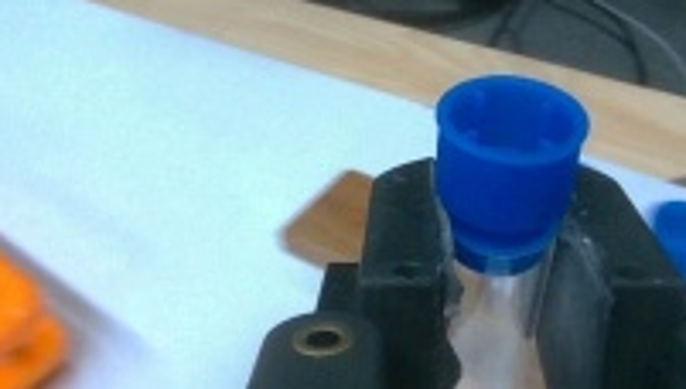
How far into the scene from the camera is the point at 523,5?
1745 millimetres

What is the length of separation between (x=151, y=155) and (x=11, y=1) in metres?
0.265

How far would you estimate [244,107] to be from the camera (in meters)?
0.438

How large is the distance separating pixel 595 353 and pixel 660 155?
345 millimetres

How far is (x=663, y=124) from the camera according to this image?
399 millimetres

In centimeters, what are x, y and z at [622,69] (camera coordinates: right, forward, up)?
(58.3, 149.1, 26.0)

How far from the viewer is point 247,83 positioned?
45.7 cm

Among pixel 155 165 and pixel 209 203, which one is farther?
pixel 155 165

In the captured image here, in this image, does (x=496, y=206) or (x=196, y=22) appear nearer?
(x=496, y=206)

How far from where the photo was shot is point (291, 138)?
408 millimetres

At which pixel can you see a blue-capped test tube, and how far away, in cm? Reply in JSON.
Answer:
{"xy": [489, 356], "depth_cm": 8.4}

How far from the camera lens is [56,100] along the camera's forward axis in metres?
0.474

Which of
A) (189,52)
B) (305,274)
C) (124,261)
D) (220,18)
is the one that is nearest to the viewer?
(305,274)

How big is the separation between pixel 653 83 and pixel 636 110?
1141 mm

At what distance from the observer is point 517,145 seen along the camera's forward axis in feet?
0.238

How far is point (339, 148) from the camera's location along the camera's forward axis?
0.395 meters

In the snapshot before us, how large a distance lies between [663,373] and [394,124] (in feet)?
1.104

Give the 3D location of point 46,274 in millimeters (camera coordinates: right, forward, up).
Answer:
(-136, 357, -37)
